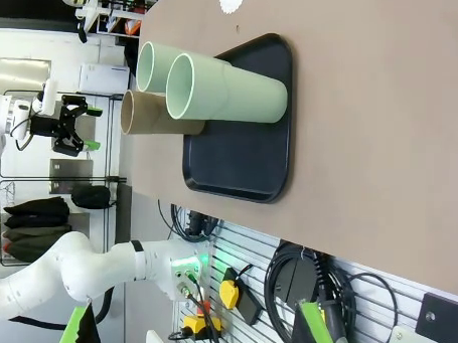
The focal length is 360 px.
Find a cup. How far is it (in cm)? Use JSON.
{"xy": [207, 88], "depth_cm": 42.6}
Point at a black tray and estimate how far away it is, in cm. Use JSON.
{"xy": [239, 160], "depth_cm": 61.3}
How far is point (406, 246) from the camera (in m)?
0.33
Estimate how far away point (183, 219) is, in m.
1.10
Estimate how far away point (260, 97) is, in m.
0.47
